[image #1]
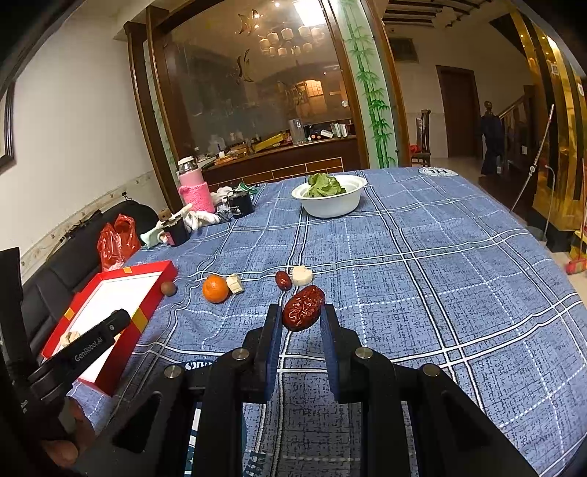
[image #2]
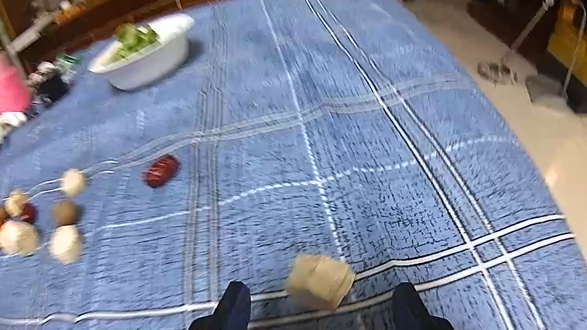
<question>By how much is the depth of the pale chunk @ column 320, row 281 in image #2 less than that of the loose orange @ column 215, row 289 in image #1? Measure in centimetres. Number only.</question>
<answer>12.7</answer>
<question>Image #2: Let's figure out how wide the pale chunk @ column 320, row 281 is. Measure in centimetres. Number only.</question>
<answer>2.8</answer>
